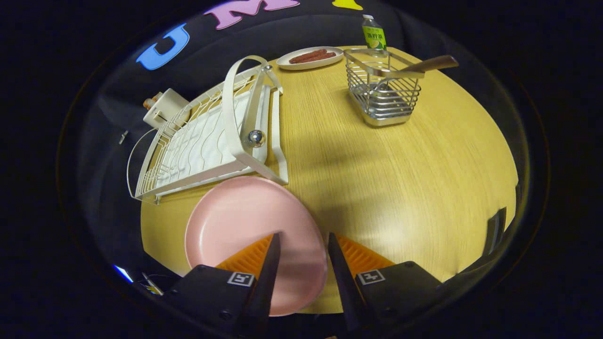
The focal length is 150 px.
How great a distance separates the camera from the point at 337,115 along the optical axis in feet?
0.710

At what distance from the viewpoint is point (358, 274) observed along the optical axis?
0.066m

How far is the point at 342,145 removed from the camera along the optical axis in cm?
19.1

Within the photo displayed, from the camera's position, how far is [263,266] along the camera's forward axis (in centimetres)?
8.6

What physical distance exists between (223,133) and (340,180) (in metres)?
0.240

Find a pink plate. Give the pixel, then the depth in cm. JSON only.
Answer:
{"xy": [235, 221], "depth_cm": 17.5}

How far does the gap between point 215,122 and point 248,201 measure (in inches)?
9.73

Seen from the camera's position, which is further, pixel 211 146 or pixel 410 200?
pixel 211 146

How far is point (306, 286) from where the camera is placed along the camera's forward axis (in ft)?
0.387

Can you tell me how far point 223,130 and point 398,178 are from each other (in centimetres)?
30.9

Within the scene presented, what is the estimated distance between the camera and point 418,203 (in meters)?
0.134

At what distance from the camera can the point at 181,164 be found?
10.70 inches

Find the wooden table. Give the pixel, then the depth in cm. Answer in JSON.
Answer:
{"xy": [400, 179], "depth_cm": 15.2}

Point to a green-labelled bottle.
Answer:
(373,35)

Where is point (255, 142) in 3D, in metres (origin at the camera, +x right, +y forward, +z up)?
(-0.041, 0.121, 0.032)

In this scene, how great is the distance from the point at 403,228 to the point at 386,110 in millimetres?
159

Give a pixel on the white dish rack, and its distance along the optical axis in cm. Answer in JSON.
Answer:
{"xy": [202, 141], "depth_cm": 27.5}

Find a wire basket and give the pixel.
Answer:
(383, 94)

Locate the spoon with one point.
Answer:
(431, 63)

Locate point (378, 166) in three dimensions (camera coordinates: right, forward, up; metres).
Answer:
(0.085, 0.166, 0.012)

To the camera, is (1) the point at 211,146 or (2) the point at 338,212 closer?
(2) the point at 338,212

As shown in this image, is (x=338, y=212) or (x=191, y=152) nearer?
(x=338, y=212)

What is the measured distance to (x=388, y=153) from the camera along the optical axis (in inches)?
6.61
